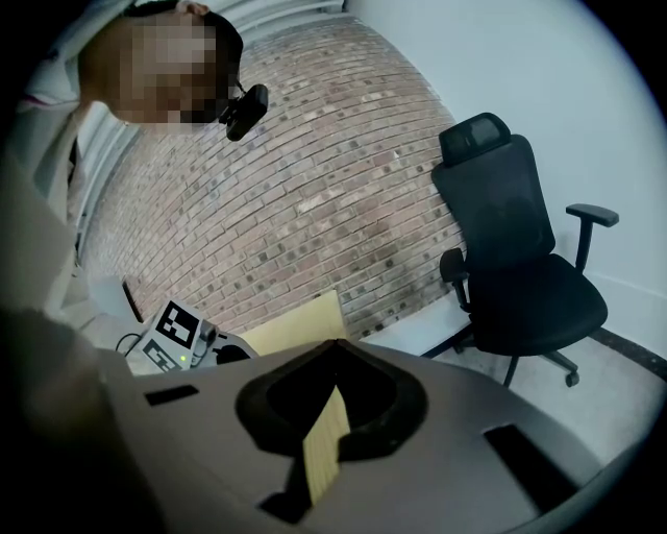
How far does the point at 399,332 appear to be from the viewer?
77.0 centimetres

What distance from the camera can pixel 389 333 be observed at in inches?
30.67

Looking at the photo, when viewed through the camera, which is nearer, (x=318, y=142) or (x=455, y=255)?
(x=455, y=255)

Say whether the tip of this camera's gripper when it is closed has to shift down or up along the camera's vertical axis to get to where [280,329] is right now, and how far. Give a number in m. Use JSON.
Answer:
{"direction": "down", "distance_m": 0.157}

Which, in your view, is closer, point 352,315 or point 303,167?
point 303,167

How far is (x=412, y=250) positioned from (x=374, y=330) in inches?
18.27

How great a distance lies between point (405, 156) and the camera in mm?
653

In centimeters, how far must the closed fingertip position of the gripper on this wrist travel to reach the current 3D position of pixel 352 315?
71.5

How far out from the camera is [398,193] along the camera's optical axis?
683mm

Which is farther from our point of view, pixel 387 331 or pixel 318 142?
pixel 387 331

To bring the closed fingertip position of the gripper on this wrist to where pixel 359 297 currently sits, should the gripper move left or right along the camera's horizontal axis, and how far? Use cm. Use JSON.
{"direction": "right", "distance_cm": 12.2}

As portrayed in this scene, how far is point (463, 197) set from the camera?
57.2 cm

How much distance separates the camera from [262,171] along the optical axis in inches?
25.41

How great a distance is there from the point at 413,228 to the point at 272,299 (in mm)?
787

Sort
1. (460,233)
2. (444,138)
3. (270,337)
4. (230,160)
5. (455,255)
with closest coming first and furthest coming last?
(270,337) → (455,255) → (444,138) → (230,160) → (460,233)

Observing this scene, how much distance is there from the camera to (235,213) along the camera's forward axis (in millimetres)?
672

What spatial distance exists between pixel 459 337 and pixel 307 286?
3.044 ft

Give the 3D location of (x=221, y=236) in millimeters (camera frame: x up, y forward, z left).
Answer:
(124, 687, 582)

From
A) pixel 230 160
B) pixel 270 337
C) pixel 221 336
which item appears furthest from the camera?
pixel 230 160

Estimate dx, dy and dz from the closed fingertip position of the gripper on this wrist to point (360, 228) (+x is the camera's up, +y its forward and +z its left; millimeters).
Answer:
(199, 601, -118)

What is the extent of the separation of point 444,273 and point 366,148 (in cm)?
64.2

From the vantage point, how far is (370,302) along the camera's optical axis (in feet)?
2.52

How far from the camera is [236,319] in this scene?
762mm

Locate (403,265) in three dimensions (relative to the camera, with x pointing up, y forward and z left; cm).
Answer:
(-2.4, 74.2, -33.8)

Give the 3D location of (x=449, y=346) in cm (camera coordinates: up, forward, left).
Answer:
(-51.3, 74.0, -67.7)

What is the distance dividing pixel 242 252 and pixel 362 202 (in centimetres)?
62.7

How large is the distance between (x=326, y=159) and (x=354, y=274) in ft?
1.84
